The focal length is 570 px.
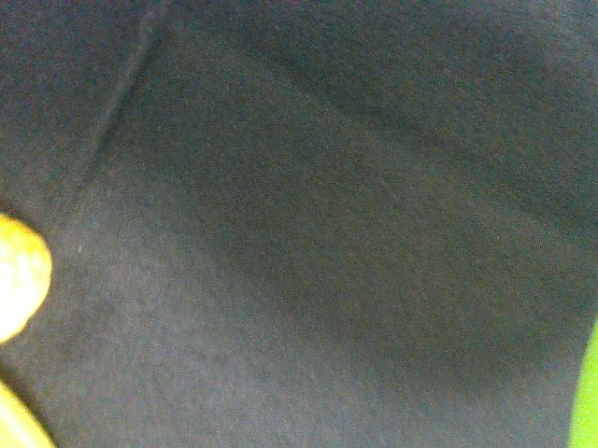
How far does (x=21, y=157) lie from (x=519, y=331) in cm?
15.2

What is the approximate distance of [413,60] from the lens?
0.163 metres

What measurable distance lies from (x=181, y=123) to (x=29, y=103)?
4.4 cm

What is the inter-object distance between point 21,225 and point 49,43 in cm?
5.5

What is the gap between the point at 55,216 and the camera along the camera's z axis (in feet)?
0.546

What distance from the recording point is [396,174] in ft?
0.537

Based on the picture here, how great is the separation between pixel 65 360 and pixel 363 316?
0.088 m

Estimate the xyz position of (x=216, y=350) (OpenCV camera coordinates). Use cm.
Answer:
(-2.4, 3.7, 16.6)

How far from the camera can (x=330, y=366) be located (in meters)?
0.165

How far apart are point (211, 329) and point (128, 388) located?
0.098ft

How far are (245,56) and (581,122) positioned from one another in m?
0.097

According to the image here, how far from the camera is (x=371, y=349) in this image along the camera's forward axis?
0.165m

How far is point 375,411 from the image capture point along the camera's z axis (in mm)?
165

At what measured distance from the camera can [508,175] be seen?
16.3cm

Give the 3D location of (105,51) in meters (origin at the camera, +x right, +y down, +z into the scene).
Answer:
(-0.056, -0.050, 0.165)

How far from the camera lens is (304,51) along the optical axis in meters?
0.164

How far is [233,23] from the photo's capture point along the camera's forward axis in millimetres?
164

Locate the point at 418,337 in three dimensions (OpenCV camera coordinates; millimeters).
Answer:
(34, 33, 164)
